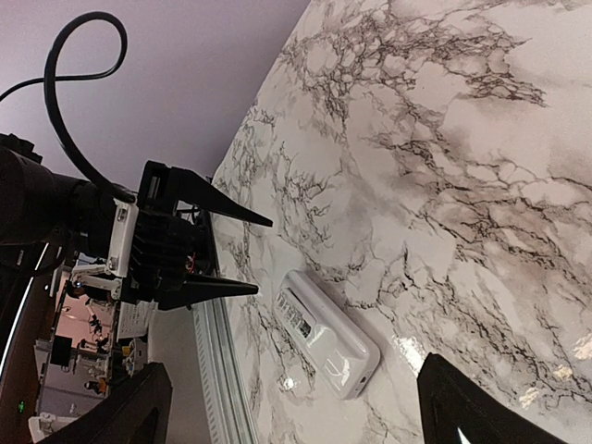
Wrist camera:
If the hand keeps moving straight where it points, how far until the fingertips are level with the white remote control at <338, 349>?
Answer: Along the tool axis, the white remote control at <338, 349> sits beyond the tool tip by 8.4 centimeters.
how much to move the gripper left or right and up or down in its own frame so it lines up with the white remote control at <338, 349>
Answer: To center the white remote control at <338, 349> on the tool axis, the gripper moves 3.2 centimeters to the right and 8.5 centimeters down.
